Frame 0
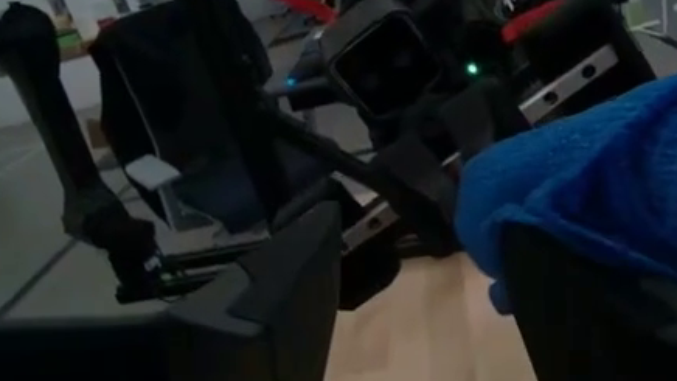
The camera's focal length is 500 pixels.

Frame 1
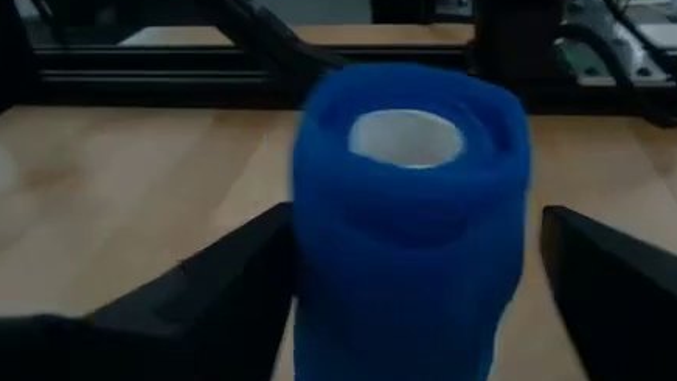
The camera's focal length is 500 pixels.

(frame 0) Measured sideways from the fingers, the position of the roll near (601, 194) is three centimetres right.
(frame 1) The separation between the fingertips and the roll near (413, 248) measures three centimetres.
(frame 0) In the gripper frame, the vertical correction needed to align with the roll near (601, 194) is two centimetres up.
